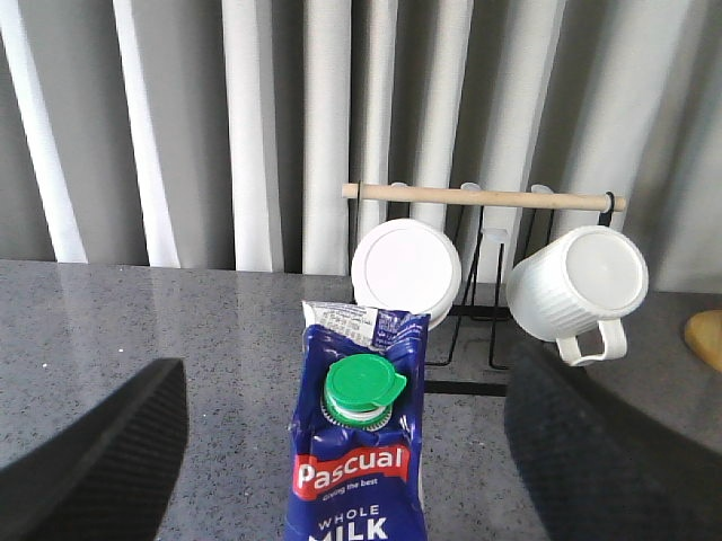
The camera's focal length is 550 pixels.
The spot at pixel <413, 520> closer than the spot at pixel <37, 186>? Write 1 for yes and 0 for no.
1
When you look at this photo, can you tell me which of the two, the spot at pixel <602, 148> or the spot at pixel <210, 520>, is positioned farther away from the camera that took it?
The spot at pixel <602, 148>
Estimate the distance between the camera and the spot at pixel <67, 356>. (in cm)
53.3 centimetres
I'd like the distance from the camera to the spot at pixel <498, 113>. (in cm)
59.4 centimetres
